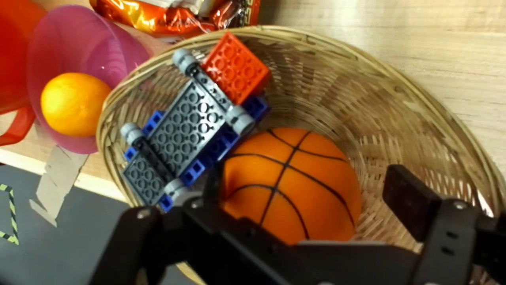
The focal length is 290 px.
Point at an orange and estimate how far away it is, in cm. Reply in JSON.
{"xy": [74, 104], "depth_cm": 22.7}
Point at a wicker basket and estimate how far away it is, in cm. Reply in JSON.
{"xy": [395, 78], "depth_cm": 13.1}
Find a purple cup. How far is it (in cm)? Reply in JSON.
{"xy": [85, 43], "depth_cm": 25.7}
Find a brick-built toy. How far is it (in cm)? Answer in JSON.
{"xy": [189, 126], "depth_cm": 15.7}
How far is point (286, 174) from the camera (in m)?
0.141
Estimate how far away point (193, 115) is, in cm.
15.6
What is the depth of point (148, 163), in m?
0.168
